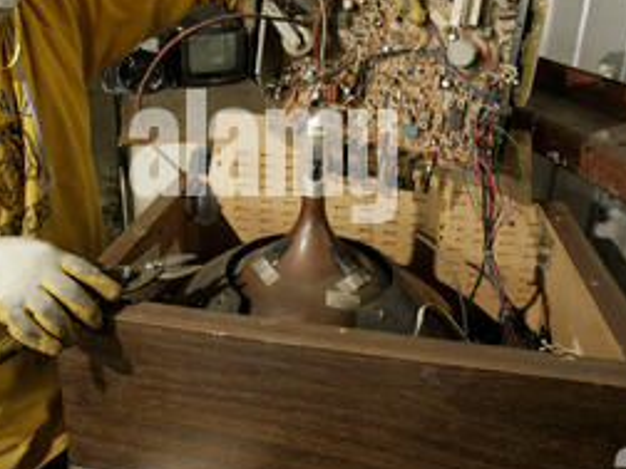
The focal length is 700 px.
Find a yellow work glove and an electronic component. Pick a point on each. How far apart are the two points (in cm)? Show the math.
Yellow work glove: pixel (26, 289), depth ≈ 74.5 cm
Electronic component: pixel (408, 55), depth ≈ 93.6 cm
Gap in the image plane ≈ 52.7 cm
Depth gap = 93.6 - 74.5 = 19.1 cm
Straight-line distance = √(gap in the image plane² + depth gap²) = √(52.7² + 19.1²) = 56.1 cm
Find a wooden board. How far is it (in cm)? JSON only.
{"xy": [373, 408], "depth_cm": 67.9}
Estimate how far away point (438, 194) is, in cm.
102.9
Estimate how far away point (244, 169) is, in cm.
110.7
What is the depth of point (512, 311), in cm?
96.7
